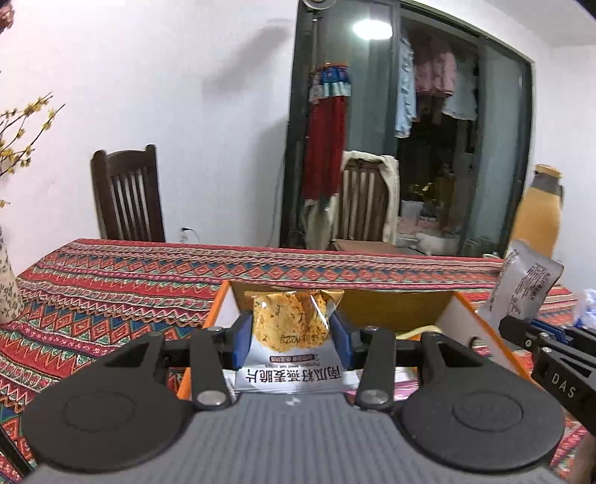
Relative to the camera, the spot at column 395, row 63 sits at a depth of 1.65 meters.
Along the camera's viewing axis, the spot at column 333, row 247 is 1.56 meters out.
As for the spot at column 509, row 172 and the spot at column 190, row 54, the farther away is the spot at column 509, row 172.
Comparing the spot at column 104, row 274 and the spot at column 278, row 256, the more distant object is the spot at column 278, row 256.
In this image, the depth of the spot at column 402, row 141 is roughly 3.10 meters.
A straight line from the spot at column 509, row 172 to the spot at column 333, row 247 would be 1.96 meters long.
